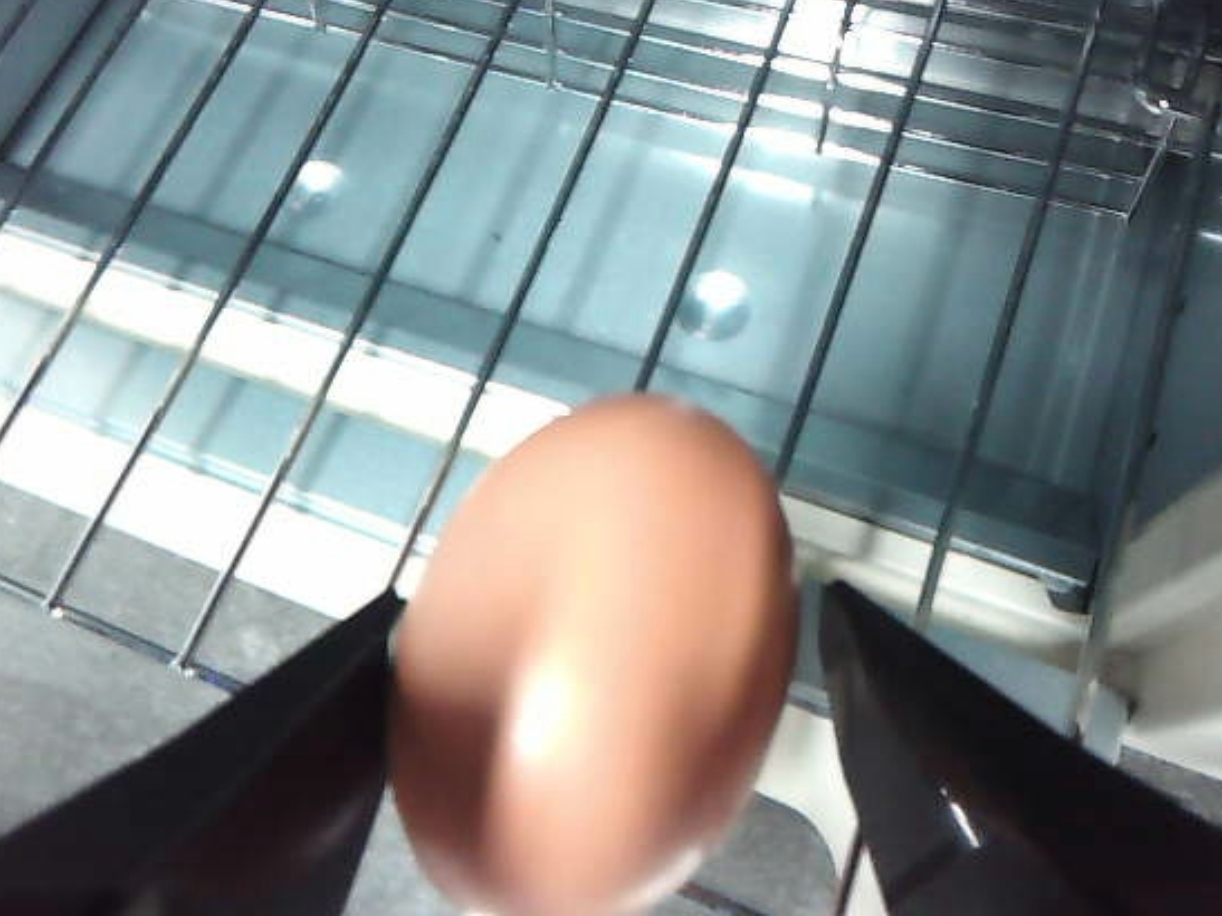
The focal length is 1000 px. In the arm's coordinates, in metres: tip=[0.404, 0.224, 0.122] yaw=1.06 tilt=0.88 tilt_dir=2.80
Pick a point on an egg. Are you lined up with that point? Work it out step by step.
Egg: at (597, 637)
Where the gripper would land if it went straight down: (620, 618)
Offset right in the image: about 0.003 m
Offset up in the image: about -0.010 m
Image right, in the arm's axes = (cos(yaw), sin(yaw)) = (cos(1.06), sin(1.06)) = (0.489, 0.872)
Image up, in the arm's axes = (-sin(yaw), cos(yaw)) = (-0.872, 0.489)
Move = offset right * image right + offset up * image up = 0.003 * (0.489, 0.872) + (-0.010) * (-0.872, 0.489) = (0.010, -0.002) m
Target = tip + move = (0.404, 0.224) + (0.010, -0.002) = (0.414, 0.222) m
Distance to move = sqrt(0.010^2 + (-0.002)^2) = 0.010 m
Lined up (within 0.02 m)? 0.010 < 0.02, so yes
